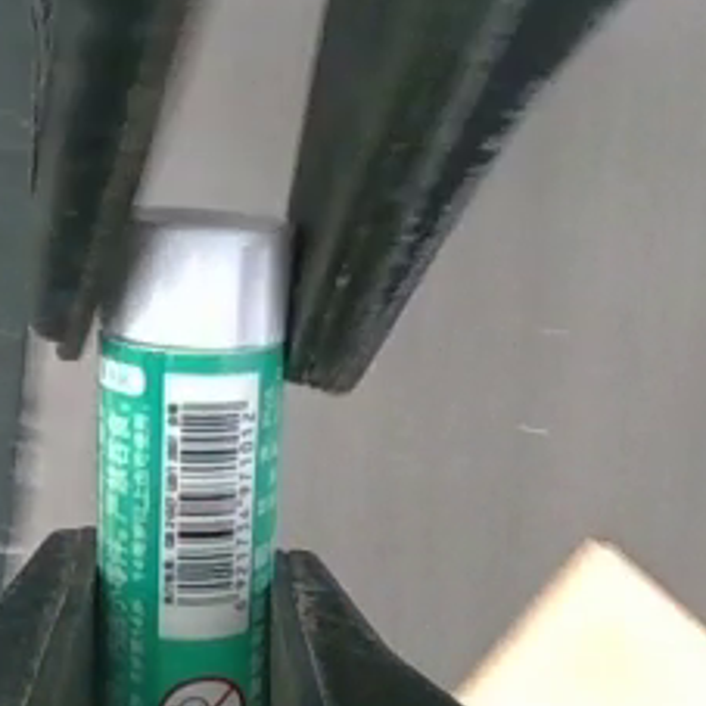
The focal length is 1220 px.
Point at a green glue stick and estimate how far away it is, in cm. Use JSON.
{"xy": [191, 337], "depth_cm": 11.5}
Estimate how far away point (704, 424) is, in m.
0.424
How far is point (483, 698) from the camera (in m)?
0.426
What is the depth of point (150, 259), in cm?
11.5
